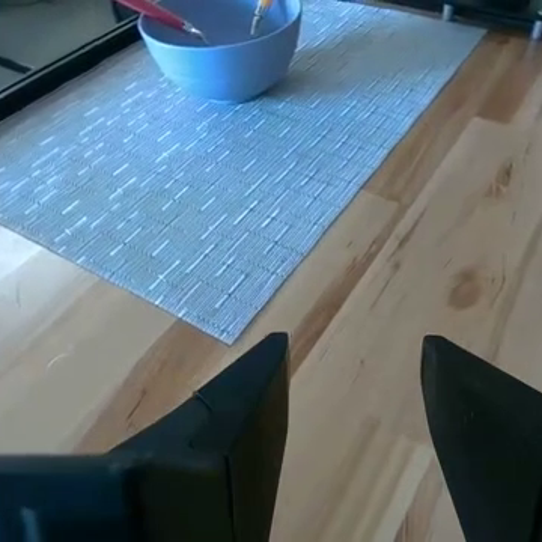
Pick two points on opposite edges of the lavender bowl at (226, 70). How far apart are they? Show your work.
Physical size ~ 12.8 cm
Opposite edges: (149, 51), (294, 51)
Size in the image = 294 - 149 = 145 px
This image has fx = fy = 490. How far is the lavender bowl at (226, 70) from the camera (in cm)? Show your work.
Depth = focal length * physical size / size in the image = 490 * 12.8 / 145 = 43.3 cm
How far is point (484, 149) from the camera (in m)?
0.420
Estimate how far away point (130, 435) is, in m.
0.267
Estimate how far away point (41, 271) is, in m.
0.349
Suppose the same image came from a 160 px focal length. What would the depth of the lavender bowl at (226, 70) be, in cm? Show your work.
Depth = focal length * physical size / size in the image = 160 * 12.8 / 145 = 14.1 cm
